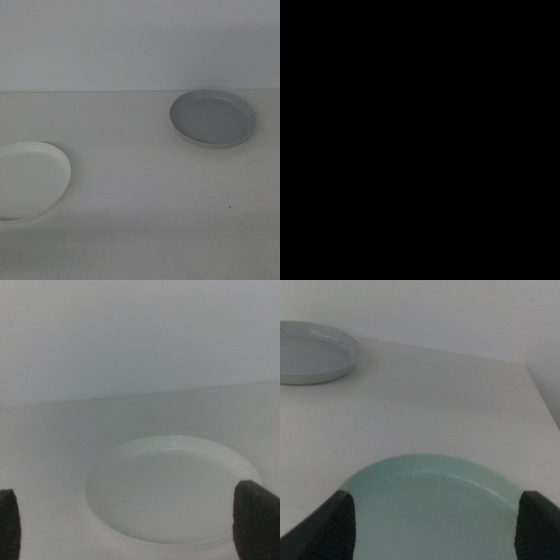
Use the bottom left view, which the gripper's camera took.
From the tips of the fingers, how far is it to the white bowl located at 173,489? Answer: ~28.0 cm.
